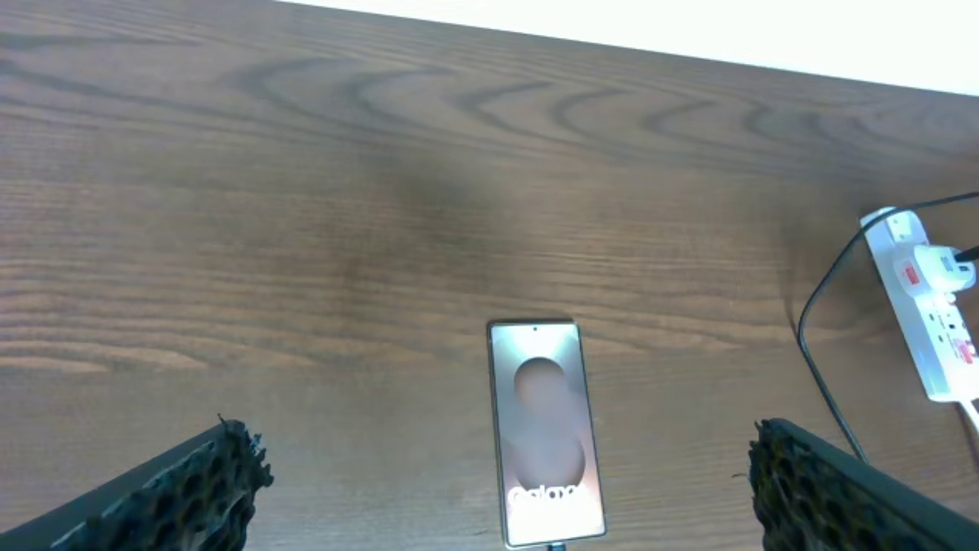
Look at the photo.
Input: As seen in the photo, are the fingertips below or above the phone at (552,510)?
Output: Above.
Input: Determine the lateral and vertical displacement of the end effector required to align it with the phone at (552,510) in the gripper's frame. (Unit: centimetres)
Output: 4.3 centimeters right, 23.8 centimeters down.
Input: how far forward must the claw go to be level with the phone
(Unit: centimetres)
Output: About 17.7 centimeters.
